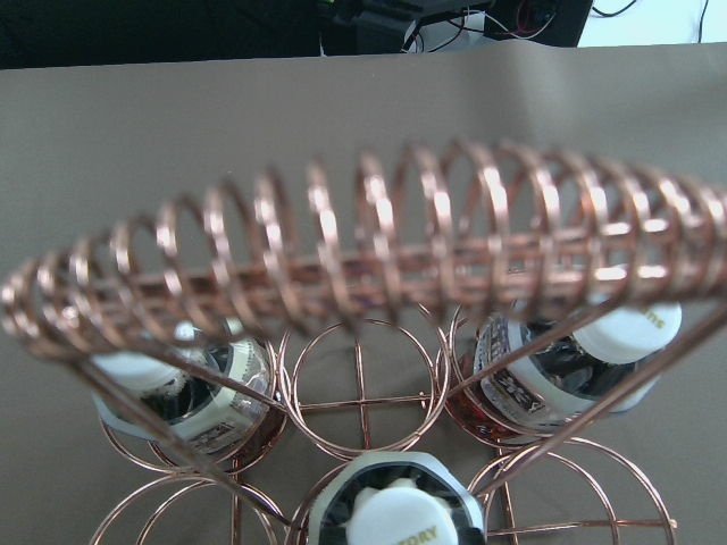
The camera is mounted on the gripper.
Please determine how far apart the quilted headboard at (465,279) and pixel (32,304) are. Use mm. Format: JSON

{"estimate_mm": null}

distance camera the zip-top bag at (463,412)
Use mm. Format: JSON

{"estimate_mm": null}

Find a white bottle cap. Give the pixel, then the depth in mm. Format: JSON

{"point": [398, 517], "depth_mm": 151}

